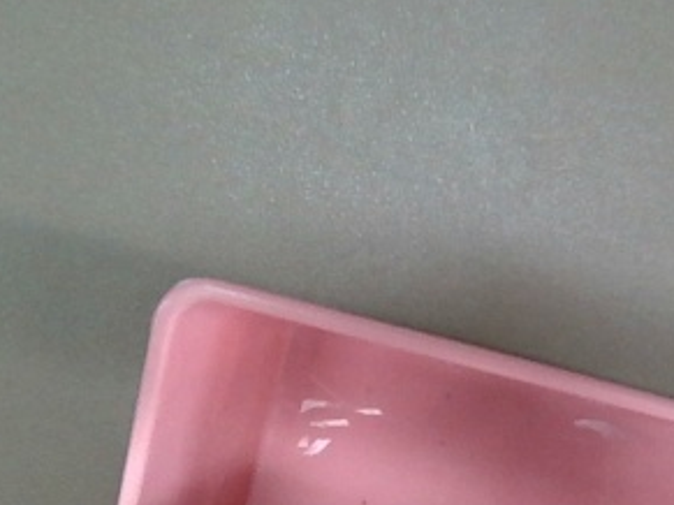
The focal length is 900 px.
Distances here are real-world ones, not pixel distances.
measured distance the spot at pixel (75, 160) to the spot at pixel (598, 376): 13.2 centimeters
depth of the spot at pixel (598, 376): 20.5 centimeters
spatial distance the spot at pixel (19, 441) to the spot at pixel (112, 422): 2.3 centimeters
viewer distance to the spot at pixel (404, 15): 21.1 centimeters
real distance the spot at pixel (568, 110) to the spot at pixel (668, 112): 2.3 centimeters
